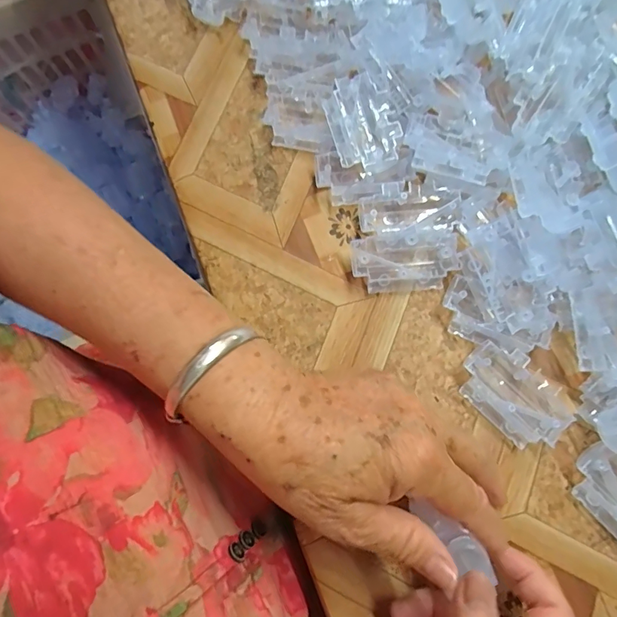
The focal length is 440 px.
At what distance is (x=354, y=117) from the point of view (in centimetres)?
30.8

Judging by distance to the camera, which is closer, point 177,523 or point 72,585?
point 72,585

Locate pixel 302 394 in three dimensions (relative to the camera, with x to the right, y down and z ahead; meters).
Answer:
(-0.003, 0.041, 0.211)

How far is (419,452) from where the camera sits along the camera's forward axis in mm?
199

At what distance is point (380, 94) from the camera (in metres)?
0.31

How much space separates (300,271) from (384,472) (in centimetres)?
15.8

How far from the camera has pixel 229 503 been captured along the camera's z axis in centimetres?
27.9

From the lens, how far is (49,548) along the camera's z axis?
0.18 meters

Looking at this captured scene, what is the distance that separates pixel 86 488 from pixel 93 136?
895mm

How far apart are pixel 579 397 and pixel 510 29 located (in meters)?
0.25

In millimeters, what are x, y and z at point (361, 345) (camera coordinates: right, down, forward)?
(36, 25, 298)

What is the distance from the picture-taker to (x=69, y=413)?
22.3 cm

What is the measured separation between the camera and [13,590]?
0.16 meters

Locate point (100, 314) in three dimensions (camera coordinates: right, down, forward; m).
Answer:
(-0.099, 0.003, 0.210)

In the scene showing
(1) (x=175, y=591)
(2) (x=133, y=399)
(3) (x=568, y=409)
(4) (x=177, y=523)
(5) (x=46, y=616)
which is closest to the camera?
(5) (x=46, y=616)

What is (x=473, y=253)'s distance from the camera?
0.28m

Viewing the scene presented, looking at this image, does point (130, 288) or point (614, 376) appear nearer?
point (130, 288)

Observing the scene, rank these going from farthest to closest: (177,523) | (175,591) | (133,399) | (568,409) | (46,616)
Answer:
(568,409) → (133,399) → (177,523) → (175,591) → (46,616)

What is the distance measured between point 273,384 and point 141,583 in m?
0.11

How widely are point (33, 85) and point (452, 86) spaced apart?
906 millimetres

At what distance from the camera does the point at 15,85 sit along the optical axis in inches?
34.06

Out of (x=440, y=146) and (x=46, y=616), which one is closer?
(x=46, y=616)

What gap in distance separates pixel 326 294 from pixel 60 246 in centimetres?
16.4
